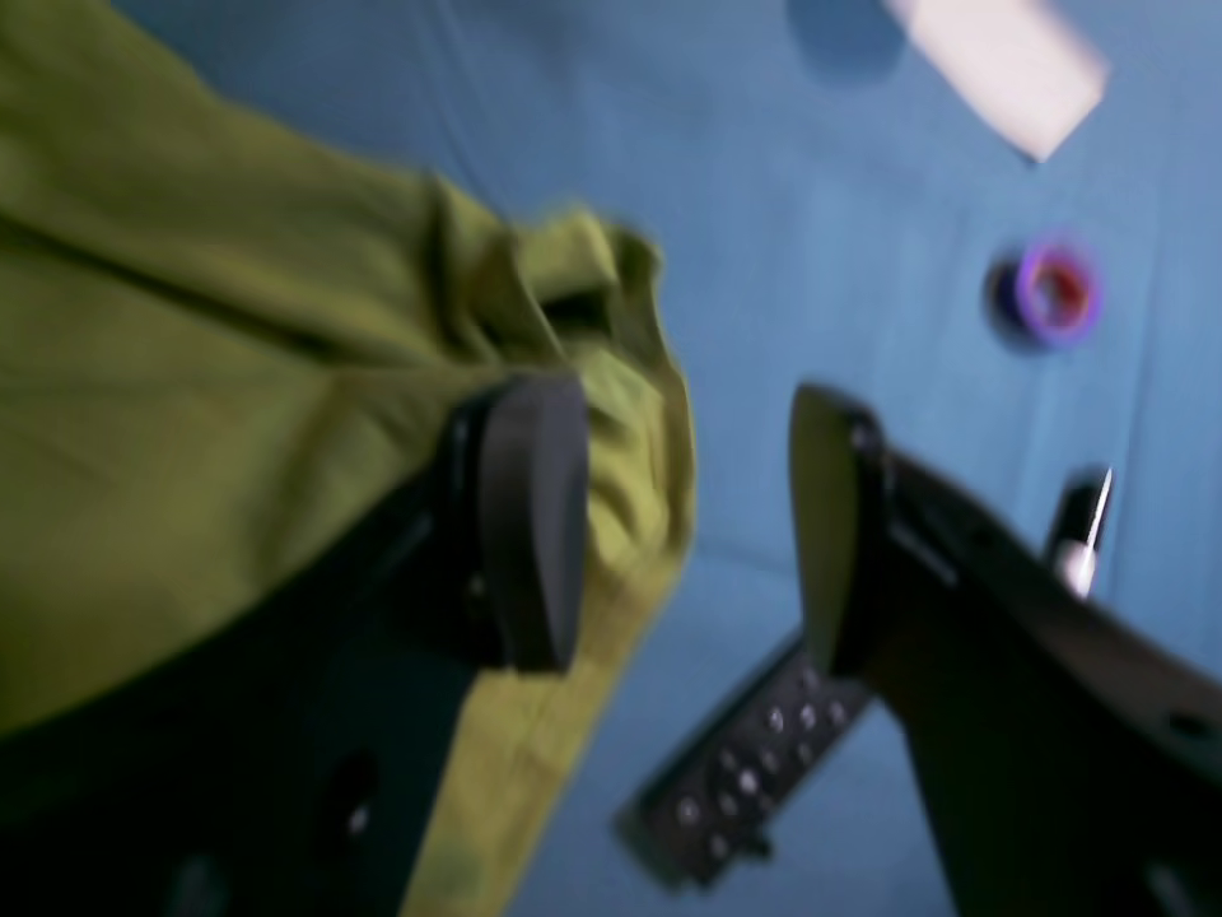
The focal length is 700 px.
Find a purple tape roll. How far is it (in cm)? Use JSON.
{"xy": [1057, 282], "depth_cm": 34.4}
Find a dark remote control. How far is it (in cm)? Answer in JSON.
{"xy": [717, 794], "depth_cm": 25.8}
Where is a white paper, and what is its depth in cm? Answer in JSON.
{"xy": [1022, 68], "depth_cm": 35.8}
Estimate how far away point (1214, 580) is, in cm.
35.9
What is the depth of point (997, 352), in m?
0.332
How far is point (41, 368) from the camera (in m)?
0.216
